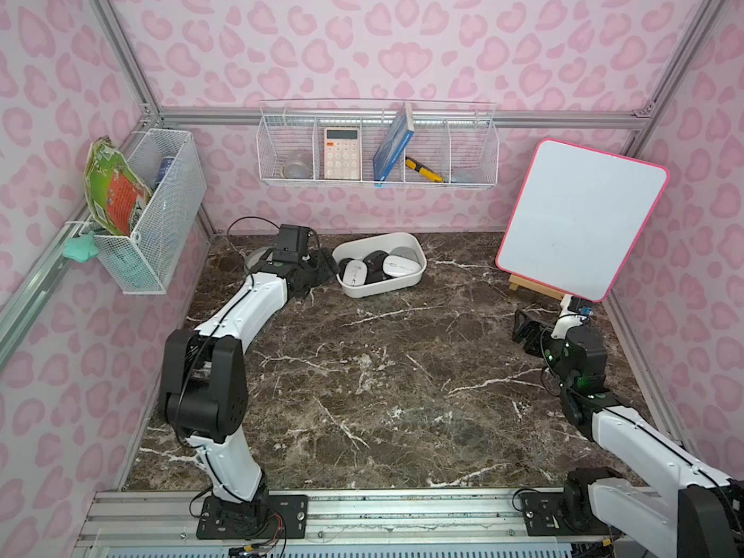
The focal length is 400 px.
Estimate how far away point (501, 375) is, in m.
0.934
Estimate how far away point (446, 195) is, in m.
1.176
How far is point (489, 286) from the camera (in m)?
1.104
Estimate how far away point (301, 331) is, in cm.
101.5
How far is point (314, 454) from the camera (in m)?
0.826
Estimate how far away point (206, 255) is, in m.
1.238
